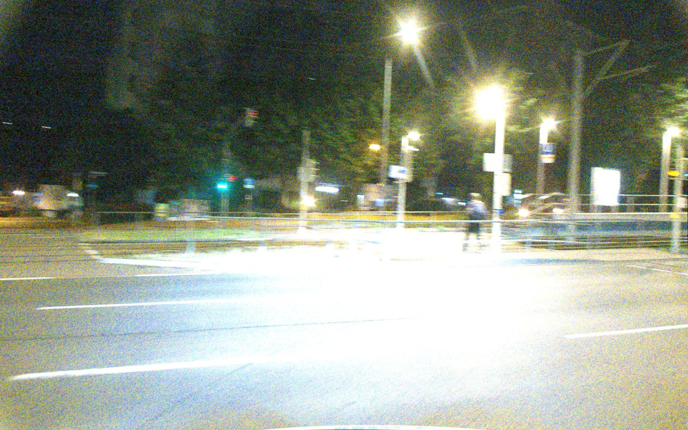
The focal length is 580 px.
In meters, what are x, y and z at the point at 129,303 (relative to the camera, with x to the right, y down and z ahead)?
(-3.14, 1.25, 8.24)

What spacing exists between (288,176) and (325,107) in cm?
826

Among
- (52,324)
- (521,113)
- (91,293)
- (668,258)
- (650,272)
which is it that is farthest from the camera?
(521,113)

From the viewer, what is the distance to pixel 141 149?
44961 millimetres

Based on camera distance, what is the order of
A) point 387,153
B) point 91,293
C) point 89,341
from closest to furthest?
point 89,341, point 91,293, point 387,153

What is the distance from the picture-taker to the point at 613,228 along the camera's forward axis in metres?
28.3

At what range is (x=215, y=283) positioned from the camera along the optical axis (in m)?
10.2

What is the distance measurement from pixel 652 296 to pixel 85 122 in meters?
43.4

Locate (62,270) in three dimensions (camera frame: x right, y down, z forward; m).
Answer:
(-5.78, 1.14, 11.62)

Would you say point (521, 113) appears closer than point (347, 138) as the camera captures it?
Yes

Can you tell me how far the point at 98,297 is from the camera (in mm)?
8602

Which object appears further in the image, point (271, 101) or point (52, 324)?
point (271, 101)

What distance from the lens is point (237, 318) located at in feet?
24.6

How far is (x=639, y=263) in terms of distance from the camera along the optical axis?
14674 millimetres

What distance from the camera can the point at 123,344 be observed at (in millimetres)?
5982

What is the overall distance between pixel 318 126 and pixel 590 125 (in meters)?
25.4

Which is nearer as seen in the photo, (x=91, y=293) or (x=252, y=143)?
(x=91, y=293)

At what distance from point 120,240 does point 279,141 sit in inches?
951

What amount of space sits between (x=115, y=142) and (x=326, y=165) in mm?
15934

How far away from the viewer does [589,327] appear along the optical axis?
7.48m

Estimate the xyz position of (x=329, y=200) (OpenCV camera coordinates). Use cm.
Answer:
(-184, -97, 5336)

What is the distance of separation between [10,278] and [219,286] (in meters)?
3.83

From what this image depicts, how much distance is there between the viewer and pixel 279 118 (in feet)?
139
